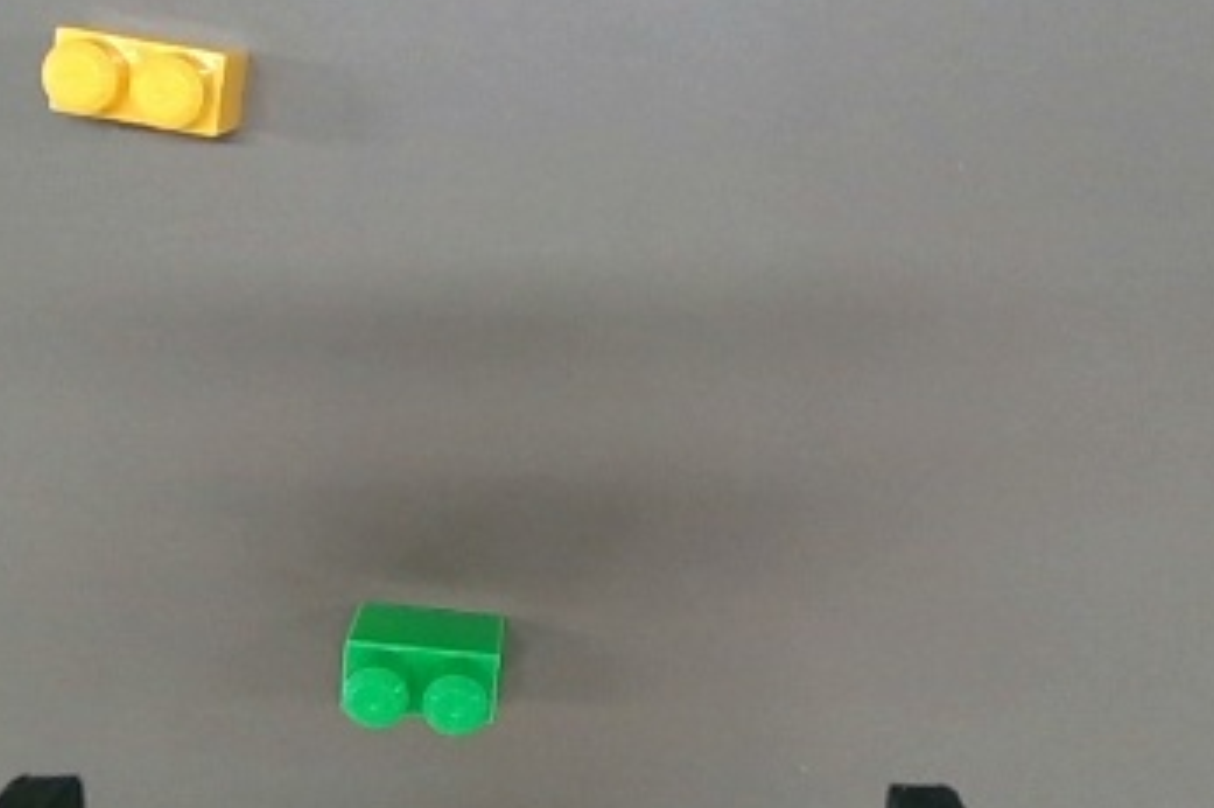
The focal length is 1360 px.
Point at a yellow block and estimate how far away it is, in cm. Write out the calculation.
Position in the image: (127, 78)
Endpoints: (43, 68), (240, 96)
Size in pixels = √((240 − 43)² + (96 − 68)²) = 199 px
Real size ≈ 7.0 cm
Depth = focal length × real size / size in pixels = 1360 × 7.0 / 199 = 47.8 cm
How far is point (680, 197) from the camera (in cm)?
54.7
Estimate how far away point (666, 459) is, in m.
0.57
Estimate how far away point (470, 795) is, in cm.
61.0
